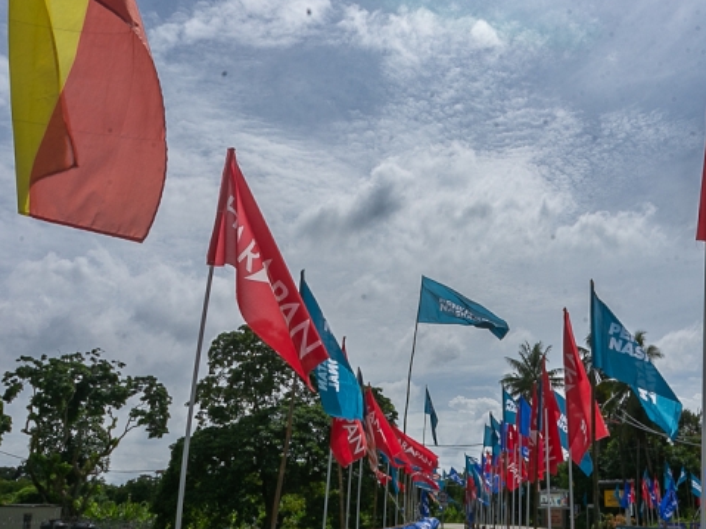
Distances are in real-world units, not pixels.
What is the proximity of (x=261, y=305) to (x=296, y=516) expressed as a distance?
3583 cm

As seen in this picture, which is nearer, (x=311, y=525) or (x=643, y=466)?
(x=311, y=525)

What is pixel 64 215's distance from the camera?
4085 millimetres

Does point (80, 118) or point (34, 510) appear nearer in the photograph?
point (80, 118)

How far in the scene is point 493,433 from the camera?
30.5 m

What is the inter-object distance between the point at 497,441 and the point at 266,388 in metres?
9.84

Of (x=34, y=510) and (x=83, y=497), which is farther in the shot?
(x=83, y=497)

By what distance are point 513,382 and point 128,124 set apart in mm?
60308

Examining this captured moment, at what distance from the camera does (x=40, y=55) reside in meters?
4.18

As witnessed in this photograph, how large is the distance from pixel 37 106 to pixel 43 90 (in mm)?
86

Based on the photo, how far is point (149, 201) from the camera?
14.0 feet

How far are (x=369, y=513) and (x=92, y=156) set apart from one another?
4061 centimetres

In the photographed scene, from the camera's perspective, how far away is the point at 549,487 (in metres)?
11.0

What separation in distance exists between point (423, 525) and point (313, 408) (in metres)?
8.86

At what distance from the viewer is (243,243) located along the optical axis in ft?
24.8

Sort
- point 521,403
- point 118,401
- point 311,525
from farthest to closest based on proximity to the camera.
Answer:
point 118,401 → point 311,525 → point 521,403

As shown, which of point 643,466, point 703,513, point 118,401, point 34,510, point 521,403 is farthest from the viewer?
point 643,466

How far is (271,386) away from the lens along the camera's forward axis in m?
33.0

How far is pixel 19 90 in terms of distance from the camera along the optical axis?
4144mm

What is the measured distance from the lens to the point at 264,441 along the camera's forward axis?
96.1 ft

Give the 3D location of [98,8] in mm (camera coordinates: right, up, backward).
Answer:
(-1258, 1275, -4233)

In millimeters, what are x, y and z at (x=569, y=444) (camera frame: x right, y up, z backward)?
(3105, -2575, -11048)

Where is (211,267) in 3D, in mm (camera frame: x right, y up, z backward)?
(-1228, -39, -7246)
